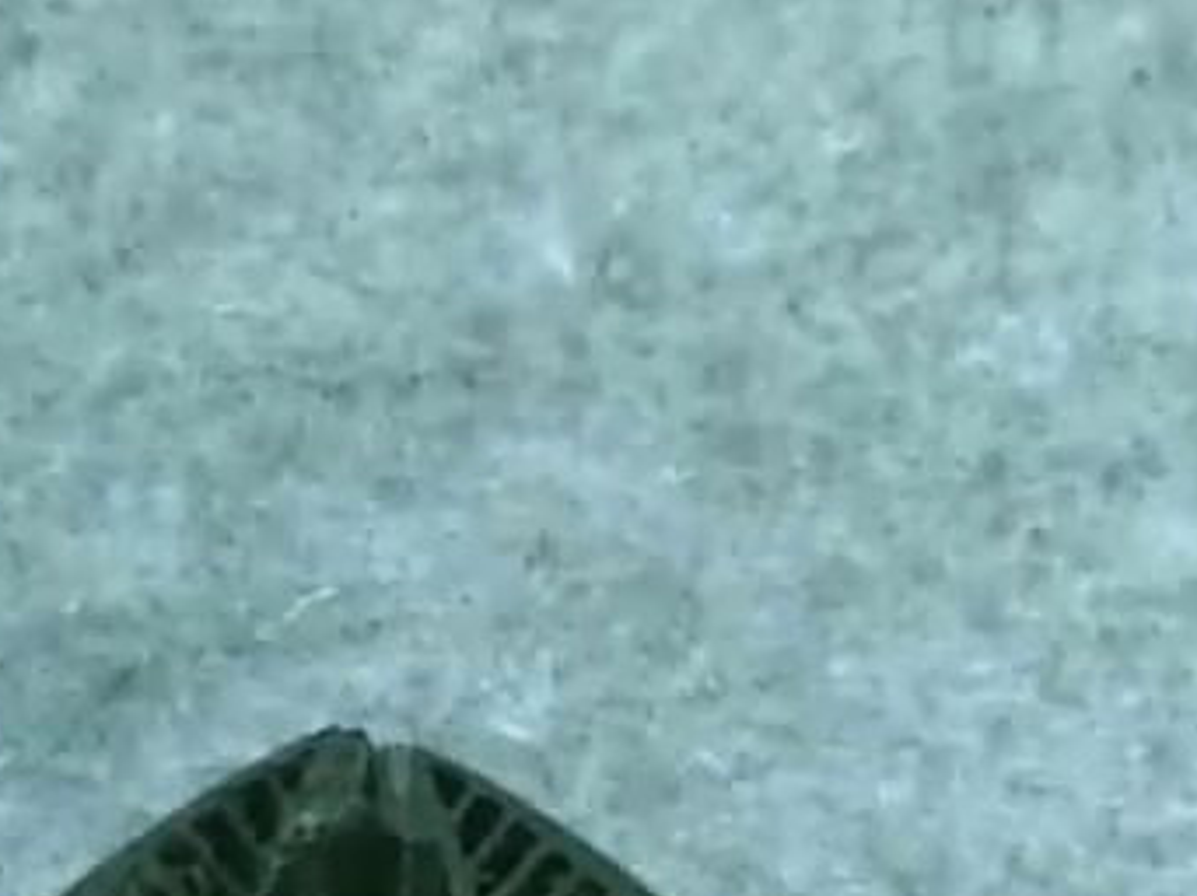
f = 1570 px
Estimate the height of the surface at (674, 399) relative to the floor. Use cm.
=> around 0.0 centimetres
